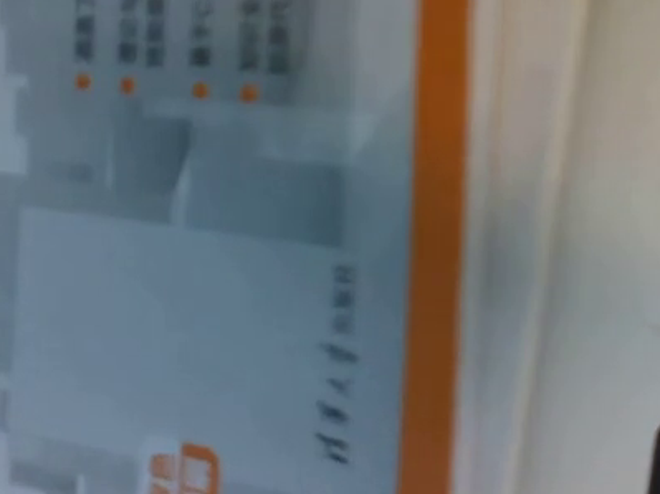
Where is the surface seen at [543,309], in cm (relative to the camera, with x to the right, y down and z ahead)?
(4.1, 1.2, 19.2)

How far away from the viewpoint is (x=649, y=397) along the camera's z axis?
7.32 inches

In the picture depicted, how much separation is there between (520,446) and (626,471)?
19 millimetres

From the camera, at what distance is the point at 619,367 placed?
0.616 feet

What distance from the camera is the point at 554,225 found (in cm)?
19.1

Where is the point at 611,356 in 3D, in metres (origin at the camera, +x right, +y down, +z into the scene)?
(0.052, 0.020, 0.188)

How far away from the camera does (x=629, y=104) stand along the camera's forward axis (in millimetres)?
186

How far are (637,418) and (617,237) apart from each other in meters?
0.034

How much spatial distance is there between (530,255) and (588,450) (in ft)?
0.145

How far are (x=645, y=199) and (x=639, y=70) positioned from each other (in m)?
0.024

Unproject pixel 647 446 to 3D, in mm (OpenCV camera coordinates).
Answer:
(58, 37, 186)

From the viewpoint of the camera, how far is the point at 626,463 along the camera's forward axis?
187mm

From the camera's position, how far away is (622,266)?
7.35 inches

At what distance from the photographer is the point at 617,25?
189mm

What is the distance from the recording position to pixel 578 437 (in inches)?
7.49

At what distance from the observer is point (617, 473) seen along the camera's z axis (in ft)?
0.616
